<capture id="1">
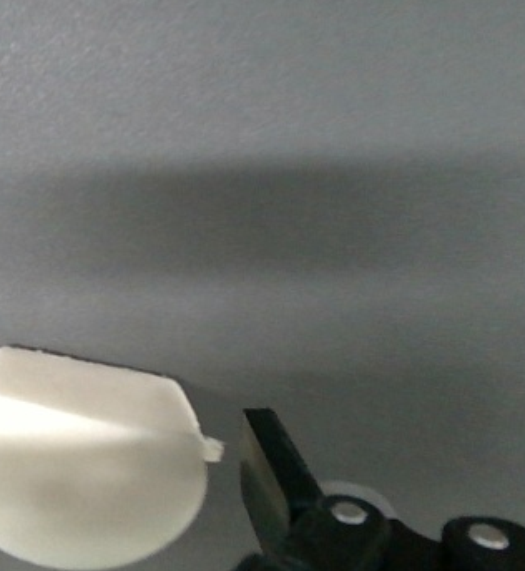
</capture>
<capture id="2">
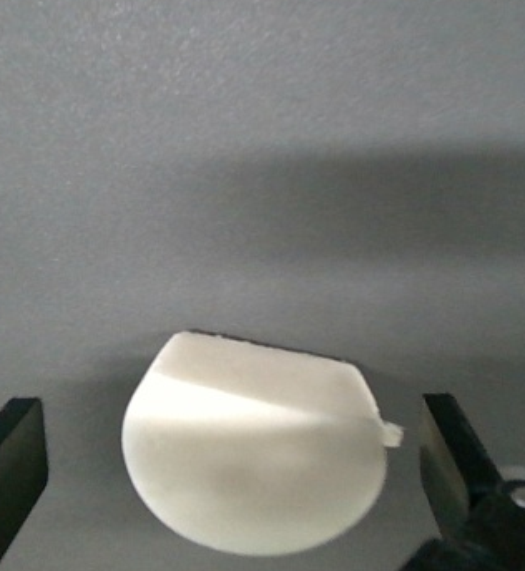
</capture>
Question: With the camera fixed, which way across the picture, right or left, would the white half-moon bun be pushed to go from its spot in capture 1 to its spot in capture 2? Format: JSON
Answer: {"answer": "right"}

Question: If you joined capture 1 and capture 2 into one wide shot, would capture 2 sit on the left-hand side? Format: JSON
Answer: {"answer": "yes"}

